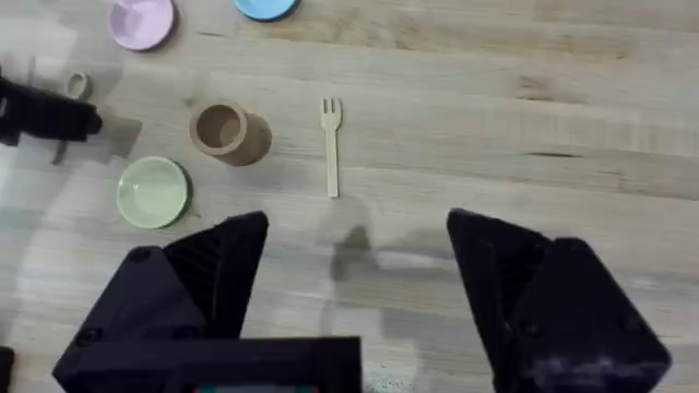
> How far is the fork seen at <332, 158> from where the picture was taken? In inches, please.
Approximately 17.0 inches.
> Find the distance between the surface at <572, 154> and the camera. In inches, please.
It's about 16.6 inches away.
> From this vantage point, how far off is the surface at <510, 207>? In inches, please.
Depth: 16.5 inches.
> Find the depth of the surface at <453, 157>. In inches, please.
The surface at <453, 157> sits about 16.9 inches away.
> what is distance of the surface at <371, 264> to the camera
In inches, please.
The depth is 16.6 inches.
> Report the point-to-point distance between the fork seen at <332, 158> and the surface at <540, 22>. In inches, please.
Best guess: 10.8 inches.
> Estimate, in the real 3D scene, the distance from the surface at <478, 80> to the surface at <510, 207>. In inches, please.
Around 5.6 inches, point to point.
